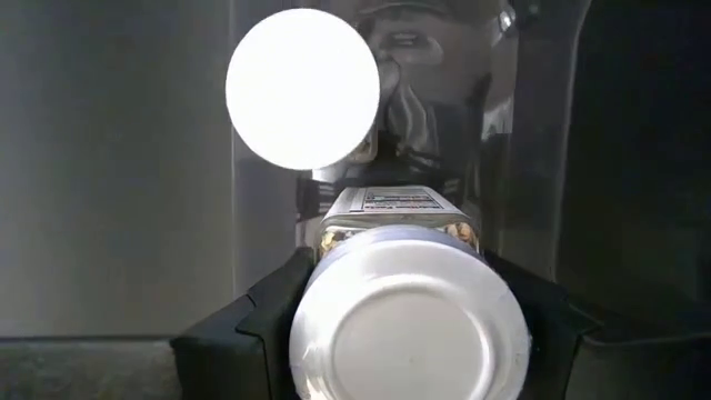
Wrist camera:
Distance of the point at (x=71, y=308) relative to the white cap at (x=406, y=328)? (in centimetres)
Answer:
27.6 centimetres
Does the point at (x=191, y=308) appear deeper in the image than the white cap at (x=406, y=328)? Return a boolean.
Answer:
true
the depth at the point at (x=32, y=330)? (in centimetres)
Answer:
24.7 centimetres
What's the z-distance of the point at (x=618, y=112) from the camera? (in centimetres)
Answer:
21.8 centimetres
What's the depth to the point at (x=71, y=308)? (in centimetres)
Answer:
24.4 centimetres
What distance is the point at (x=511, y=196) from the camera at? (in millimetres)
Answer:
223 millimetres
